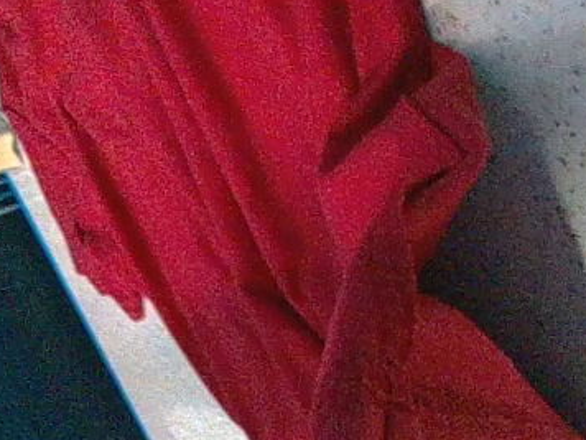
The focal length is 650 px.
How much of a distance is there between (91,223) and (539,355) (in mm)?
385

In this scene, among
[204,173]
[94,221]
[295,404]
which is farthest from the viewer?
[94,221]

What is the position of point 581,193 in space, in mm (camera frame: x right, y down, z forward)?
(85, -8, 184)

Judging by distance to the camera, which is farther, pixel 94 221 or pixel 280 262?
pixel 94 221

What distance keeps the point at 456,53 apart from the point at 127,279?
38.3 cm

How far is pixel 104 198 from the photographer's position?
18.97 inches

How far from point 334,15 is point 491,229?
9.0 cm

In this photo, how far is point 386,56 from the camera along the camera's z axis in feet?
0.69

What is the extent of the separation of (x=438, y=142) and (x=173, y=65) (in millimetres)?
143

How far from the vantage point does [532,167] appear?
0.20 m

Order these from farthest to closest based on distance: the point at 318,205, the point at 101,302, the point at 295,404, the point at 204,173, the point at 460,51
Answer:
the point at 101,302
the point at 295,404
the point at 204,173
the point at 318,205
the point at 460,51

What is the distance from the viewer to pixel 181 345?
0.48m

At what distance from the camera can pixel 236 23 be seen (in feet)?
0.86

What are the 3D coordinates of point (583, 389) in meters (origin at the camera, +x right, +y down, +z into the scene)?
(0.099, 0.058, 0.209)

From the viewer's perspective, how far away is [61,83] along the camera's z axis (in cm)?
48.3

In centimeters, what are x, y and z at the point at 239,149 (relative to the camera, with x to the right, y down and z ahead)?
(-2.3, -3.1, 28.9)

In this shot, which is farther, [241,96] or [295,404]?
[295,404]

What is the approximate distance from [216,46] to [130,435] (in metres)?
0.65

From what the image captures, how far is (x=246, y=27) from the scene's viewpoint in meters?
0.26

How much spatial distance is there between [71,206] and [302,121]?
0.36m

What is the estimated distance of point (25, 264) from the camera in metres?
0.82

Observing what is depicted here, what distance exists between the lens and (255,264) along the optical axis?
327mm

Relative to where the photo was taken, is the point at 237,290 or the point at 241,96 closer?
the point at 241,96
